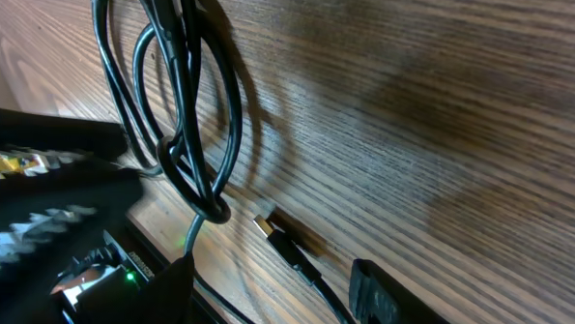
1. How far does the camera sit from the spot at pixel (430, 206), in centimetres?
I'd estimate 9.6 cm.
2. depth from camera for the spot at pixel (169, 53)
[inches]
4.7 in or so.
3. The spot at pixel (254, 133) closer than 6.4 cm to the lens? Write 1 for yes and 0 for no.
0
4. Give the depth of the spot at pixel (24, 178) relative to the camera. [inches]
Looks like 3.5 in.
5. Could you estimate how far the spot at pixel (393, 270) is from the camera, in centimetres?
Depth: 11.8 cm.
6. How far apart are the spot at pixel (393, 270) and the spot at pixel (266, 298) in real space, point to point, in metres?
~0.115 m
